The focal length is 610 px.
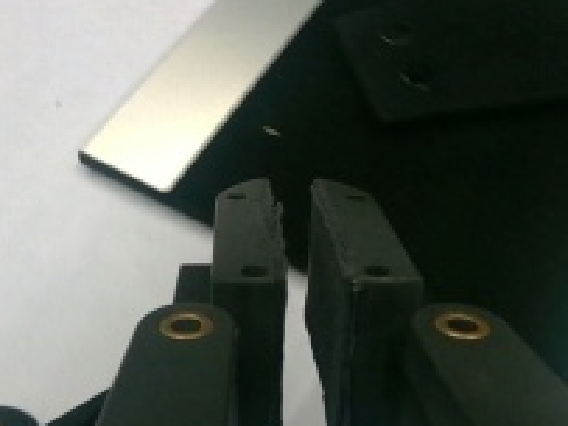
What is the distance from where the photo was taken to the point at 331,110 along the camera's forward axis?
173mm

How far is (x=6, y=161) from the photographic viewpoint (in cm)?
16.8

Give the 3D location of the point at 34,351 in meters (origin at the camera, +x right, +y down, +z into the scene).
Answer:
(-0.058, 0.032, 0.135)

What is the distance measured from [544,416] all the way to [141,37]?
0.170 meters

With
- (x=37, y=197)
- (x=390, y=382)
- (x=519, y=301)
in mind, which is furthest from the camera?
(x=37, y=197)

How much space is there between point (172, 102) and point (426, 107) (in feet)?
0.236

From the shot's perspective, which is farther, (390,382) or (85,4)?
(85,4)

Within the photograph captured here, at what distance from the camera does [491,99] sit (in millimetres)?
171

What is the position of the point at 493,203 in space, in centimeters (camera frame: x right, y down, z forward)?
(5.2, -0.2, 15.5)

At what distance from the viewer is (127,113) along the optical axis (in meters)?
0.176

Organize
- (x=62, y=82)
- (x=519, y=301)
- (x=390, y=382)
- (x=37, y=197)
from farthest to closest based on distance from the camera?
(x=62, y=82)
(x=37, y=197)
(x=519, y=301)
(x=390, y=382)

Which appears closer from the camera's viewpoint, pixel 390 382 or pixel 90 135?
pixel 390 382

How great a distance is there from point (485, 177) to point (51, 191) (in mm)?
114

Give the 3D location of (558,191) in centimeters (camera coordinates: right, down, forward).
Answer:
(6.8, -0.5, 15.6)

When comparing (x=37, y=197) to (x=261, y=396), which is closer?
(x=261, y=396)

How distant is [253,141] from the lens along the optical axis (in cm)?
16.8

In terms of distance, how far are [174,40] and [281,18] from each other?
0.112ft

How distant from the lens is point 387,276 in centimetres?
8.3

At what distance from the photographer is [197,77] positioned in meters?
0.184

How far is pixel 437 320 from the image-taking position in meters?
0.078

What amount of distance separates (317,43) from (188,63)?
1.55 inches

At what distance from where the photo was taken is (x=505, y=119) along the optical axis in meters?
0.170
